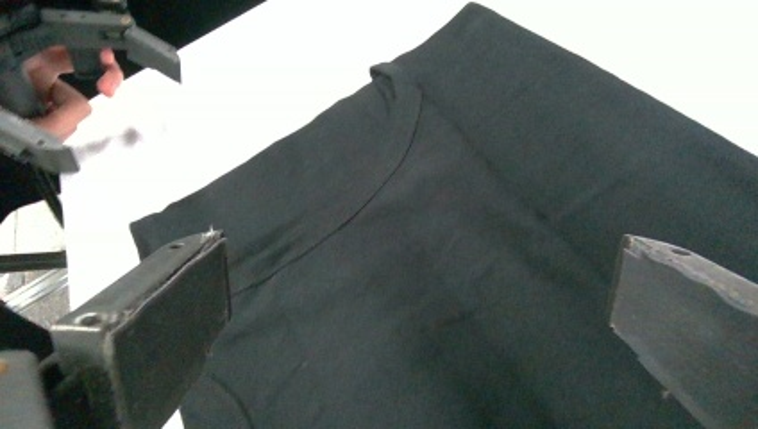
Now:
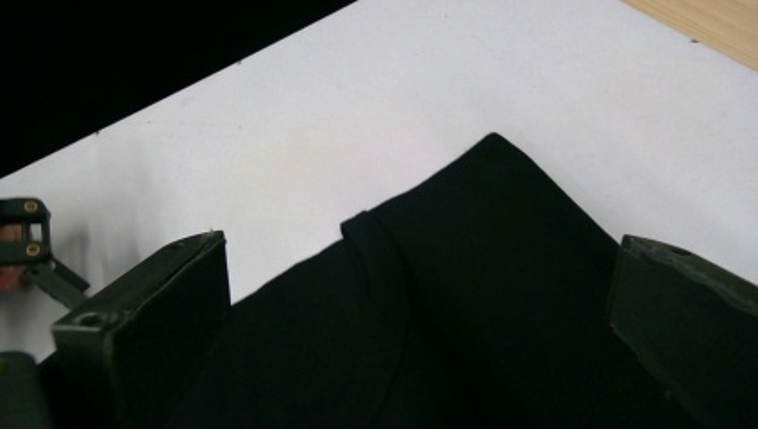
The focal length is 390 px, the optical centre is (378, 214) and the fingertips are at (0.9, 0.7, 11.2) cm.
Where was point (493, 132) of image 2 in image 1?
[471, 1]
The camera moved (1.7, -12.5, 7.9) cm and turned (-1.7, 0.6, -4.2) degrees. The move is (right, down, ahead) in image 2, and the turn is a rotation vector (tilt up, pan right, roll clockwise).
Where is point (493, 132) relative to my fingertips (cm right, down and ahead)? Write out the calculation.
Match in image 1: (471, 1)
Lens distortion: small
Corrected for the turn = (471, 1) rotated by (1.7, -0.6, 4.2) degrees = (484, -6)
Disparity in y = -6 − 132 = -138 px
Pixels from centre = -6 − 214 = -220 px
Depth = (focal length × move down − pixels from centre × move ahead) ÷ disparity = (390 × (-12.5) − (-220) × 7.9) ÷ (-138) = (-4875 − (-1738)) ÷ (-138) = -3137 ÷ (-138) = 22.7 cm
Right of the camera = (x − centre x) × depth ÷ focal length = (493 − 378) × 22.7 ÷ 390 = 6.7 cm
Down from the camera = (y − centre y) × depth ÷ focal length = (132 − 214) × 22.7 ÷ 390 = -4.8 cm
Offset = (right, down, depth) − fingertips = (6.7, -4.8, 22.7) − (0.9, 0.7, 11.2) = (5.8, -5.5, 11.5) cm
If I closed now, would that point be between the fingertips? no
